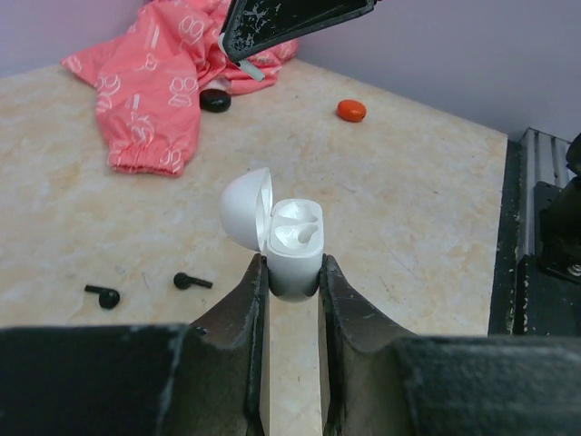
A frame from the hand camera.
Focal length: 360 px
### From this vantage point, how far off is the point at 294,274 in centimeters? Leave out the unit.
12

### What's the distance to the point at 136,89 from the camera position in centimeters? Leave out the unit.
48

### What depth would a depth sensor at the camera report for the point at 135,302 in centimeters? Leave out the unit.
29

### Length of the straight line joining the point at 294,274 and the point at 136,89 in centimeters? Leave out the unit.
47

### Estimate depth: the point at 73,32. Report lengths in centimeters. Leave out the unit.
58

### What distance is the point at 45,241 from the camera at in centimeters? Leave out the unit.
32

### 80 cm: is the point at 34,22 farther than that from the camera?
No.

